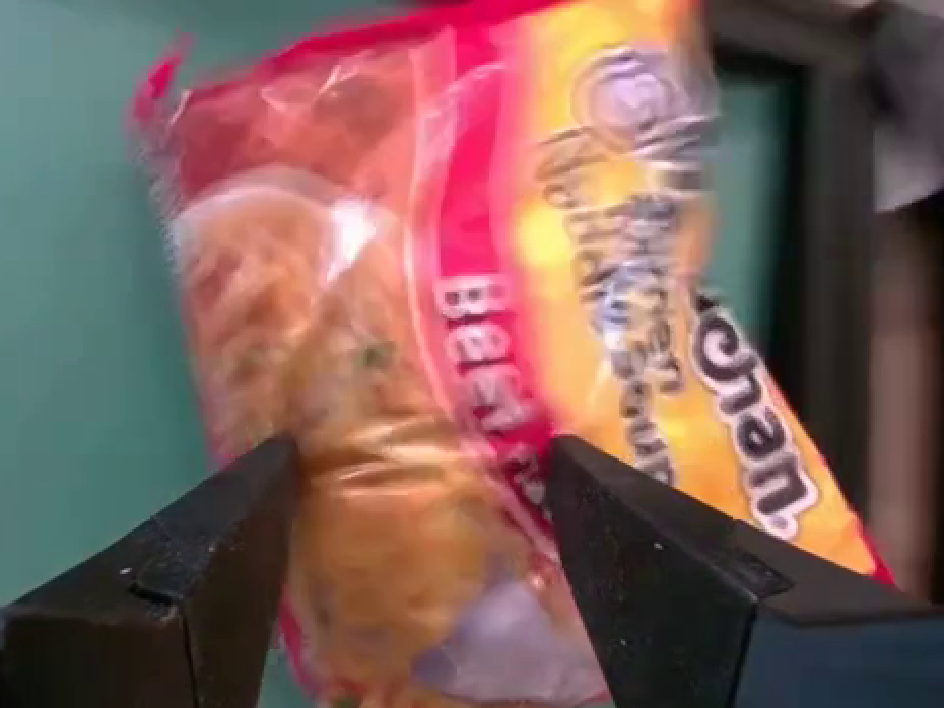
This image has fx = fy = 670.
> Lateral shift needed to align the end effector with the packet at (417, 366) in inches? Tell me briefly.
From here, 0.2 inches left.
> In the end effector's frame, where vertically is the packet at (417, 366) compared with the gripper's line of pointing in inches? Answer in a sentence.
Offset is 0.8 inches up.
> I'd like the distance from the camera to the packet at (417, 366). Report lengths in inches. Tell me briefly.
About 4.0 inches from the camera.
